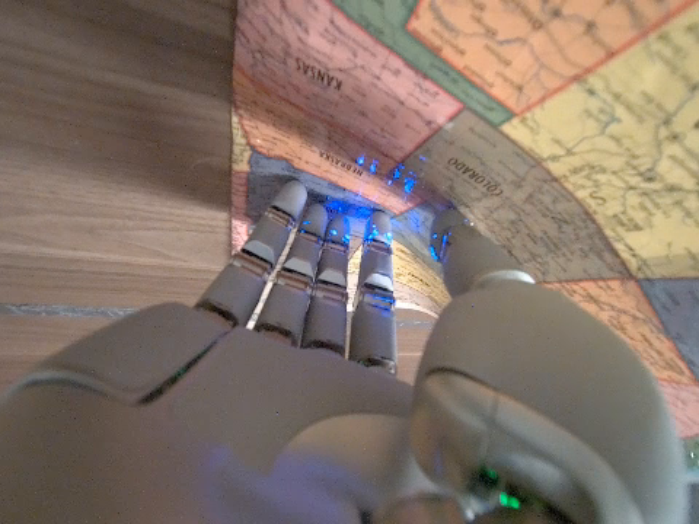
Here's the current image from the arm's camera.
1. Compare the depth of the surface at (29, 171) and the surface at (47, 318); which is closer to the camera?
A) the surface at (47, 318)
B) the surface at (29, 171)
B)
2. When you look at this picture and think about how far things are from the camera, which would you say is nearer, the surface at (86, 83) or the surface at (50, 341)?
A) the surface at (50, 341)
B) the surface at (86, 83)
B)
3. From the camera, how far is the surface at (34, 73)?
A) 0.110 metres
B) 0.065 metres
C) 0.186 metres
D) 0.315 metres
A)
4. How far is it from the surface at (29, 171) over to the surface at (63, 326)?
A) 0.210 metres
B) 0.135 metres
B)
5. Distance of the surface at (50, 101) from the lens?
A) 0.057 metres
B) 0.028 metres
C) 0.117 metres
C)
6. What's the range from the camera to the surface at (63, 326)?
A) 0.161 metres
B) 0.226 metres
B)
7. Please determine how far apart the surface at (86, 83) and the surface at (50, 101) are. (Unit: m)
0.016 metres
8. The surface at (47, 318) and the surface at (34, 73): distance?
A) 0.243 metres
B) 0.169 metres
B)
